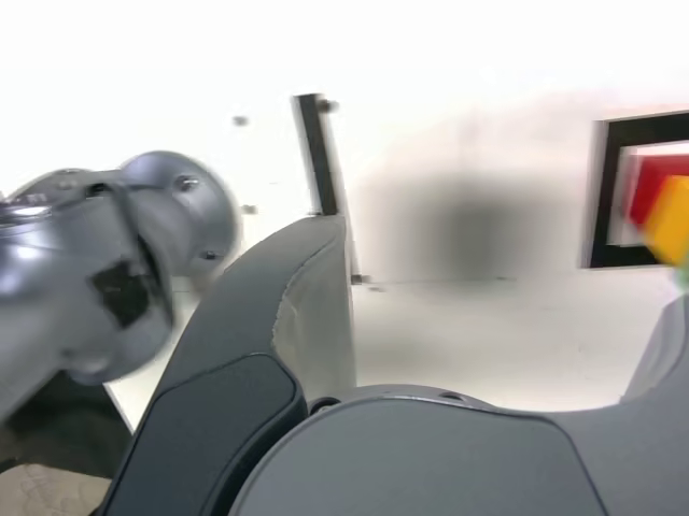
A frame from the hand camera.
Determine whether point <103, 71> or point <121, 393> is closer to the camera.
Point <103, 71> is closer to the camera.
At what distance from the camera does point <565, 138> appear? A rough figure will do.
264 millimeters, roughly.
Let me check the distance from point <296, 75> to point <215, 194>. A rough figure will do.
My estimate is 105 millimeters.
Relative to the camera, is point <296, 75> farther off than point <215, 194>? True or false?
false
